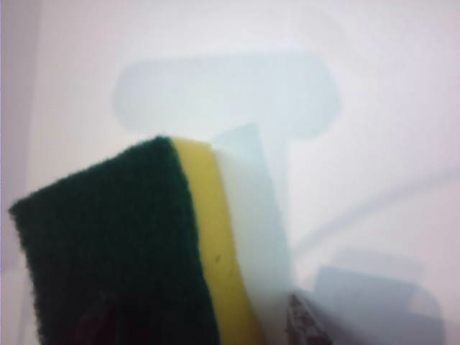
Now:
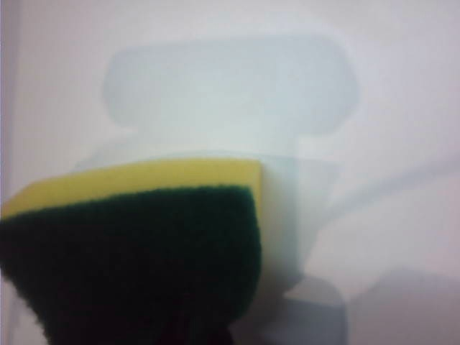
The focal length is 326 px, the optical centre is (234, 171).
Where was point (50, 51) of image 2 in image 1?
[84, 83]
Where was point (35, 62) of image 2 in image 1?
[70, 92]
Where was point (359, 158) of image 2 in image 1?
[354, 185]
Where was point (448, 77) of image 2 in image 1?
[428, 120]
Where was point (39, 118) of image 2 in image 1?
[71, 142]
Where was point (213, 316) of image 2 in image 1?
on the gripper
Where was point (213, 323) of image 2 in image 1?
on the gripper
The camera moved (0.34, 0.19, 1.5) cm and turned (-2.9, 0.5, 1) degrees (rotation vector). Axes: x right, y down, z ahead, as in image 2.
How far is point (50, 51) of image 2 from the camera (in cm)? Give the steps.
Same point in image 1: (84, 83)
Lens distortion: small
Without the rotation = (84, 83) rotated by (2.9, -0.5, -1) degrees = (77, 67)
Shift in x = 77 - 50 = 27 px
Pixels from centre = 77 - 234 = -157 px
Depth = (focal length * move right - pixels from centre * move ahead) / shift = (326 * 0.34 - (-157) * 1.5) / 27 = (110.84 - (-235.5)) / 27 = 346.34 / 27 = 12.8 cm
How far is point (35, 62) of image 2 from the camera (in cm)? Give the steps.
Same point in image 1: (70, 92)
Lens distortion: small
Without the rotation = (70, 92) rotated by (2.9, -0.5, -1) degrees = (63, 77)
Shift in x = 63 - 35 = 28 px
Pixels from centre = 63 - 234 = -171 px
Depth = (focal length * move right - pixels from centre * move ahead) / shift = (326 * 0.34 - (-171) * 1.5) / 28 = (110.84 - (-256.5)) / 28 = 367.34 / 28 = 13.1 cm
